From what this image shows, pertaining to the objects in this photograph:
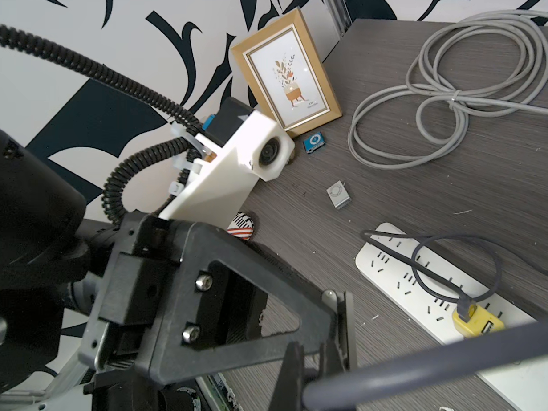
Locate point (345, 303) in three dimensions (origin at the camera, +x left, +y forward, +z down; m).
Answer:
(-0.034, 0.138, 0.042)

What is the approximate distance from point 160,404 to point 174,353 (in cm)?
33.6

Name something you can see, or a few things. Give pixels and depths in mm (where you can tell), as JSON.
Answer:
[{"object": "white power strip", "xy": [406, 281], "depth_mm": 349}, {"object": "dark grey cable", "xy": [504, 346]}, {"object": "yellow charger", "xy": [475, 319], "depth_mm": 257}]

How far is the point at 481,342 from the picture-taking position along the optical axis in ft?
0.16

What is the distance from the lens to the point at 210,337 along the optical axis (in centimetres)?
15.3

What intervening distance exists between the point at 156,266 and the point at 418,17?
0.70 metres

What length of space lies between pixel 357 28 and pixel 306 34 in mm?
248

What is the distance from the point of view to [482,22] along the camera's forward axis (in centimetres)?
46.1

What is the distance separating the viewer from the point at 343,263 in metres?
0.44

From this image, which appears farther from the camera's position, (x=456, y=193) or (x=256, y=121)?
(x=456, y=193)

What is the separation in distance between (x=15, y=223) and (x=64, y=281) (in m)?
0.04

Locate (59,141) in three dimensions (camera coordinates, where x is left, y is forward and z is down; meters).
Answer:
(0.337, 0.527, -0.098)

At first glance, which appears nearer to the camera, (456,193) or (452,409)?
(452,409)

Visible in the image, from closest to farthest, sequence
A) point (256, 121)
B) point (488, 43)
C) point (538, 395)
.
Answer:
point (256, 121)
point (538, 395)
point (488, 43)

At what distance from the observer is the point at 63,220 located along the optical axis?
0.18 metres

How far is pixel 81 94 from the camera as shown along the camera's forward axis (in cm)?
51.6

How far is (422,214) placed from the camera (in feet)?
1.30

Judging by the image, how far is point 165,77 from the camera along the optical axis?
0.57 m
